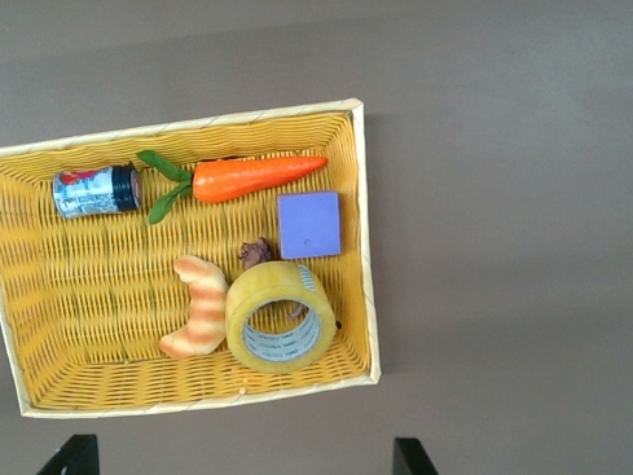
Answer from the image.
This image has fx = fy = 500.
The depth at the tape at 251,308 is 0.48 m.
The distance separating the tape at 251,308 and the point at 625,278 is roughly 0.43 m.
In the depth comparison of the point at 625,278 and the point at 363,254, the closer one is the point at 363,254.
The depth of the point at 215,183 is 0.51 m.
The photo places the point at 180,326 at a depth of 0.56 m.
